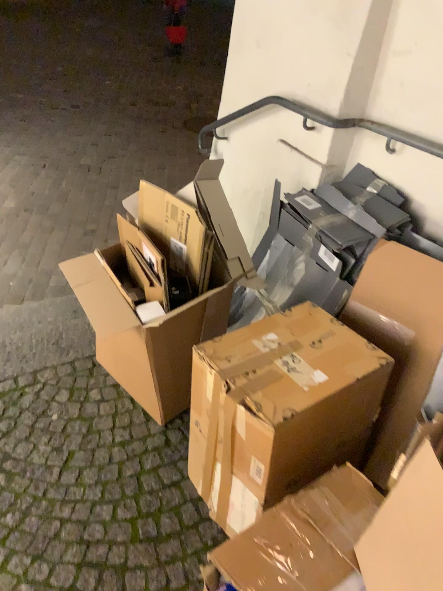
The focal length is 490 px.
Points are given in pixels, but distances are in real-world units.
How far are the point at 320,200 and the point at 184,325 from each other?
73 centimetres

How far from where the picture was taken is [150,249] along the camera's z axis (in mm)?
1674

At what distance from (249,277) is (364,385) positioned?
0.56 m

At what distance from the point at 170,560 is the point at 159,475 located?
0.87 feet

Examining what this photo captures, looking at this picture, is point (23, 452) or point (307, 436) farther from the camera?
point (23, 452)

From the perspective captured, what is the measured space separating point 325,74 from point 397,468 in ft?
4.83

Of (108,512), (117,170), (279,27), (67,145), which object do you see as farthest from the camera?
(67,145)

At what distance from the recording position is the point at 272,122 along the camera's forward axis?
2.15m

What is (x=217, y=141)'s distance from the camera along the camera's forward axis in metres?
2.52

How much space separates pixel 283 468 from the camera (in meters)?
1.11

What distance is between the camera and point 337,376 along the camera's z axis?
1.20 meters

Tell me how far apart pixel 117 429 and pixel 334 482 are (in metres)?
0.80

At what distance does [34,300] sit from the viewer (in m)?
2.63

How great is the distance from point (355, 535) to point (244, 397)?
0.37m

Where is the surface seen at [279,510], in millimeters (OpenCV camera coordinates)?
(129, 488, 1089)

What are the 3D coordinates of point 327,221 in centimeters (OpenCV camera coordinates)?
(37, -23, 168)

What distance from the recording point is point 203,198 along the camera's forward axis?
1636mm

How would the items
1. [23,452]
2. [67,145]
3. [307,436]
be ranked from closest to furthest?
[307,436], [23,452], [67,145]

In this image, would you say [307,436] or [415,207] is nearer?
[307,436]

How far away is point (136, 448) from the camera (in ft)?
5.24

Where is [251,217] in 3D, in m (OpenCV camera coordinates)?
(0.15, -0.35, 2.37)

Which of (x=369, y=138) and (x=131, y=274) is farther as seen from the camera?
(x=369, y=138)

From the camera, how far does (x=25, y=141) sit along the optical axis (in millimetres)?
4855
